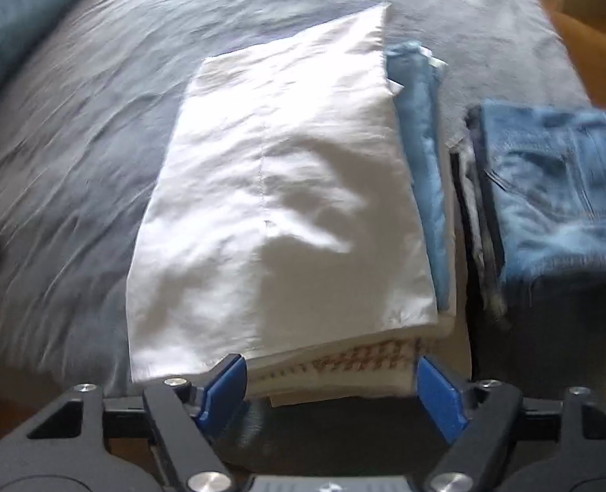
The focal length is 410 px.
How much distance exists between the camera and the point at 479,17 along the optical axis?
1.904 feet

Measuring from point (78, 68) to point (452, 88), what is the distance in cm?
81.1

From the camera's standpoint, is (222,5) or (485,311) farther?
(222,5)

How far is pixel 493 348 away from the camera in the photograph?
32.5 cm

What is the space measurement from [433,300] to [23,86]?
118.4 centimetres

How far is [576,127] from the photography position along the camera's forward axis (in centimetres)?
29.9

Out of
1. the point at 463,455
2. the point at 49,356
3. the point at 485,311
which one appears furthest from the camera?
the point at 49,356

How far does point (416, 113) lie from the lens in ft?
0.879

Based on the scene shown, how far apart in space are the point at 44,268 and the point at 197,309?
0.453 m

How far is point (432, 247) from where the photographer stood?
223 millimetres

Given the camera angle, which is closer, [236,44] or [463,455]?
[463,455]

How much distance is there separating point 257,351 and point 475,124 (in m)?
0.288

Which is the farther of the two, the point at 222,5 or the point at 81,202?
the point at 222,5

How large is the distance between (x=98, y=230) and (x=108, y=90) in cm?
34.8

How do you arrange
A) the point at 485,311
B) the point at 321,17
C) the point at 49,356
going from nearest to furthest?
the point at 485,311 → the point at 49,356 → the point at 321,17

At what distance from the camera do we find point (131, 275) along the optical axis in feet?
0.804

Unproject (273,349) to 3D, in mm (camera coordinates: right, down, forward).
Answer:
(-15, 51, 198)

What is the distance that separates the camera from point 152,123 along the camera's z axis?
1.993 feet

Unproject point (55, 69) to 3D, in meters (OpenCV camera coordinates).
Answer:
(-0.646, -0.463, 0.858)

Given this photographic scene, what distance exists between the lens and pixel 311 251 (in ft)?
0.705

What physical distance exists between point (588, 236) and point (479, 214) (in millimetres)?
104

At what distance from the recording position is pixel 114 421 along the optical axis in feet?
0.250

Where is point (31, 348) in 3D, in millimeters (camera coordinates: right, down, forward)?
(-386, 138, 477)
